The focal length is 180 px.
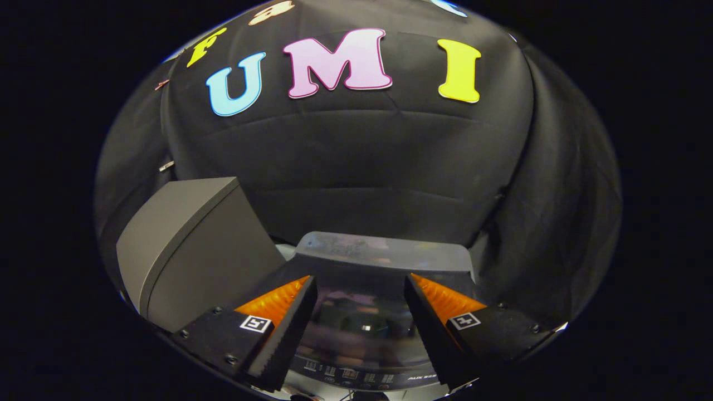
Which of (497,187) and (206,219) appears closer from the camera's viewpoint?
(206,219)

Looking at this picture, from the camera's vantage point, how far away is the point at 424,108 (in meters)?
0.498

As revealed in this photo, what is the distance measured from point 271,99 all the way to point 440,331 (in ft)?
2.590

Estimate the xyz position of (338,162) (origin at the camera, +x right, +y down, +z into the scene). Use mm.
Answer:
(-85, -201, 676)

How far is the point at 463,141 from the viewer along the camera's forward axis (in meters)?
0.552

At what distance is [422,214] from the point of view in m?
0.802

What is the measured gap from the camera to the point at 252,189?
2.631 feet

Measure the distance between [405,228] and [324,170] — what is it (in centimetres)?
49.4

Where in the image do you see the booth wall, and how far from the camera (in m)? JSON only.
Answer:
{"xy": [362, 167], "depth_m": 0.680}

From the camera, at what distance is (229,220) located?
0.804ft

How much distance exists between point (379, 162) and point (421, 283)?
593 mm

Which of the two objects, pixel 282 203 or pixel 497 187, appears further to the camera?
pixel 282 203

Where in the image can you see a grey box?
[184, 250]

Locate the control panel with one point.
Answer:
(356, 376)

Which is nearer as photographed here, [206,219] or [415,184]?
[206,219]

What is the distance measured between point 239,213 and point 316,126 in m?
0.471

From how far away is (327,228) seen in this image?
926mm

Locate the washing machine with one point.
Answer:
(384,253)

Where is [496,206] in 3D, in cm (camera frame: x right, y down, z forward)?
(67.6, -0.7, 72.5)

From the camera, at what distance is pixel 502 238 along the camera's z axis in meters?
0.671

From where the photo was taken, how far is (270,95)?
493 millimetres
